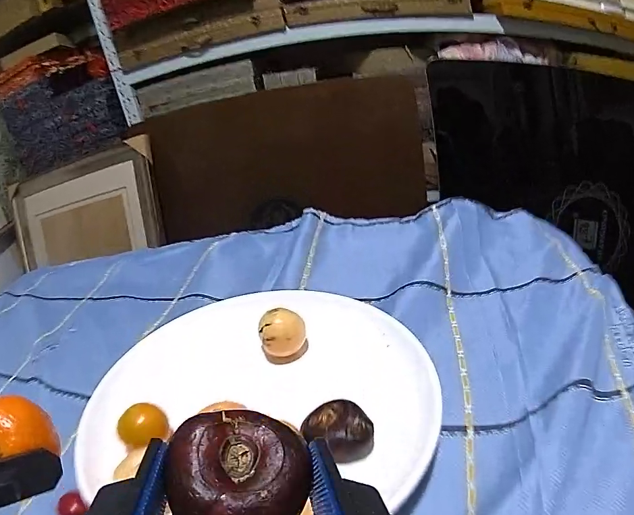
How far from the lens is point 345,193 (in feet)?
4.097

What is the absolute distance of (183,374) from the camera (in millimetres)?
328

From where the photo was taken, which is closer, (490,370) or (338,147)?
(490,370)

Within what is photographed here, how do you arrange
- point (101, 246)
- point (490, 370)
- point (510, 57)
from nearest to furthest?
point (490, 370)
point (510, 57)
point (101, 246)

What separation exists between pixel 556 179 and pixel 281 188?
32.42 inches

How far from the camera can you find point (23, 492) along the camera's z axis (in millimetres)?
104

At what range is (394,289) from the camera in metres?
0.409

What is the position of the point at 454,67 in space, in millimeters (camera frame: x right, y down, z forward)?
(375, -511, 983)

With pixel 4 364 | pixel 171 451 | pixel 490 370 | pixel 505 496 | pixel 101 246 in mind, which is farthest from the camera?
pixel 101 246

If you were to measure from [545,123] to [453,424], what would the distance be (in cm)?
104.0

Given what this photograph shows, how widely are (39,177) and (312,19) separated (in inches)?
42.63

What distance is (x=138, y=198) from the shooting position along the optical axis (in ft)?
4.079

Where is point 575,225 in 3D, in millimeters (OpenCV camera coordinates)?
(777, -137, 1074)

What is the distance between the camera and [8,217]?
1324 millimetres

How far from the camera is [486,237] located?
0.479m

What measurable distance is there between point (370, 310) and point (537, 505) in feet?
0.653

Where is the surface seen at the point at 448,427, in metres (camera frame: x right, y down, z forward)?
(0.095, 0.112, 0.261)

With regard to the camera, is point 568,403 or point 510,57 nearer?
point 568,403

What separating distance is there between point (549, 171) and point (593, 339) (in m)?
0.925

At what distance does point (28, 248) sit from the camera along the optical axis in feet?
4.351

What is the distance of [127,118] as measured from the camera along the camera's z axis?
49.07 inches

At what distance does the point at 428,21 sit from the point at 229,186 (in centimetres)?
79.7

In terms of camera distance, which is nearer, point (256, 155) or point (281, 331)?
point (281, 331)
